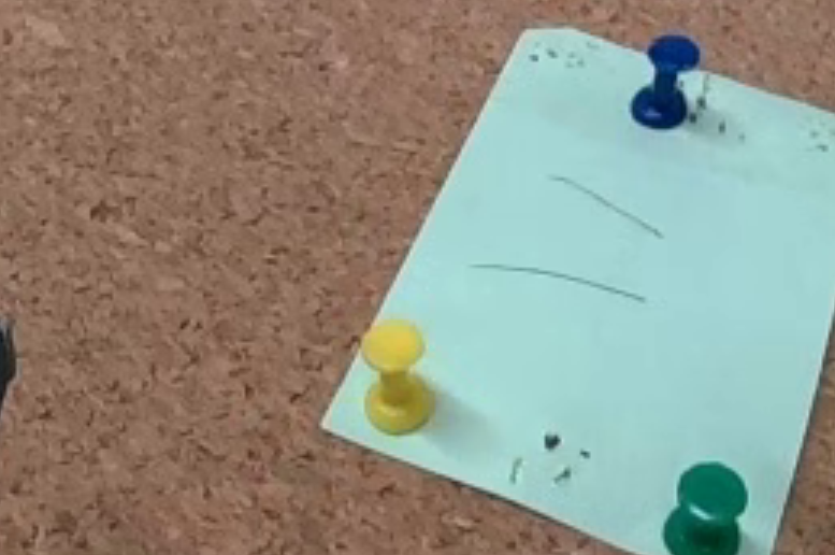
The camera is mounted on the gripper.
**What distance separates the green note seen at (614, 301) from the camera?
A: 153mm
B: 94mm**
A

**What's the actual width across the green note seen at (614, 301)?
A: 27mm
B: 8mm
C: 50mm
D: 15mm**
C

